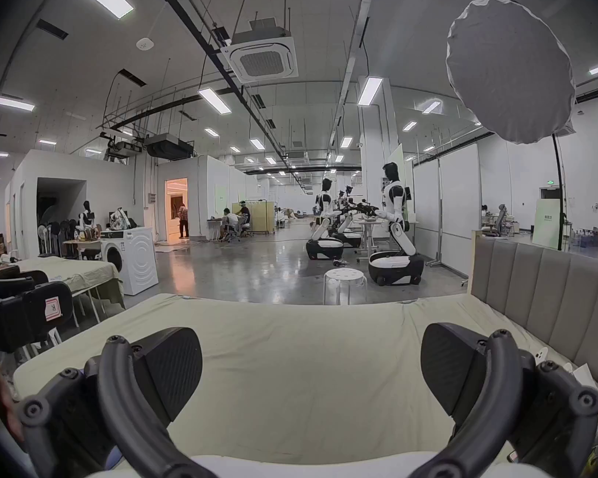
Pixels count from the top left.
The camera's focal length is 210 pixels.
**Question:** What distance is the point at column 360, row 310 from the camera at? (in cm)
**Answer:** 100

**Question:** What's the z-distance of the point at column 290, row 295 from the camera? (in cm)
**Answer:** 245

**Question:** Could you check if the point at column 148, row 134 is closer to the camera than 1000 centimeters? True or false?
**Answer:** True.

**Question:** Please report the distance between the lens and the point at column 469, row 224. (in cm)
**Answer:** 218

**Question:** What's the length of the vector from the point at column 223, row 275 to the point at column 179, row 269? (in cm)
**Answer:** 106

**Question:** I want to know how far the point at column 223, row 275 is from the camera. (in cm)
**Answer:** 333

